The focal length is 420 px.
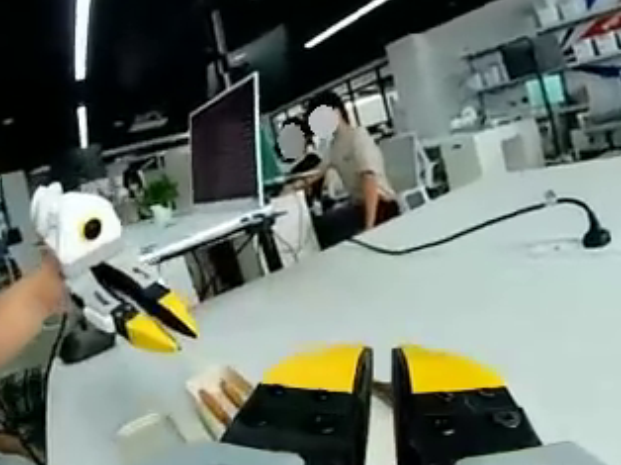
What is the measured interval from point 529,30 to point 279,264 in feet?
15.839

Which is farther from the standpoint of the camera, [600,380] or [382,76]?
[382,76]

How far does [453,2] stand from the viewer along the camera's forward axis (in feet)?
15.081

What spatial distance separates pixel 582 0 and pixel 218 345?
16.909 feet

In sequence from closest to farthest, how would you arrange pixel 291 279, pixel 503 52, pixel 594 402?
1. pixel 594 402
2. pixel 291 279
3. pixel 503 52

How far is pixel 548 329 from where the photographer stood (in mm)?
308

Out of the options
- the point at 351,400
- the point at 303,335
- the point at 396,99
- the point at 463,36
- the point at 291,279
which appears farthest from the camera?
the point at 396,99

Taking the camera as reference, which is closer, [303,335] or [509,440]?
[509,440]

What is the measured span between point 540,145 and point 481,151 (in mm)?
962

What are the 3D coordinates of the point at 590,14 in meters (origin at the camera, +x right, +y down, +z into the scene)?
(3.093, -2.362, 3.420)

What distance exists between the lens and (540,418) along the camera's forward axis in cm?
21.6

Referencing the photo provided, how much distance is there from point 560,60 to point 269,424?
4148 mm

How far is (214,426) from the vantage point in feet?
1.054

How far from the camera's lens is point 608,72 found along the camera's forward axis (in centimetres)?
349.9

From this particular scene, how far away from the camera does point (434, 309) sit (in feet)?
1.419

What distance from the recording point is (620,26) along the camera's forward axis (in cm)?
322.6

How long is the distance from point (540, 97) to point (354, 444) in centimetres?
395.4

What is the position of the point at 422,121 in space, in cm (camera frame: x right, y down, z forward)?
(149.2, -148.1, 532.9)

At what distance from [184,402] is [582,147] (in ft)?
15.311

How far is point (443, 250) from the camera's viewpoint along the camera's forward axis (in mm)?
621

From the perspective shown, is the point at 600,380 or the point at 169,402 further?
the point at 169,402

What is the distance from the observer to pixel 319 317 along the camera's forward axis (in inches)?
20.26

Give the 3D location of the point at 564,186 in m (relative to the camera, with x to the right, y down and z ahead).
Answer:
(0.506, -0.077, 0.725)
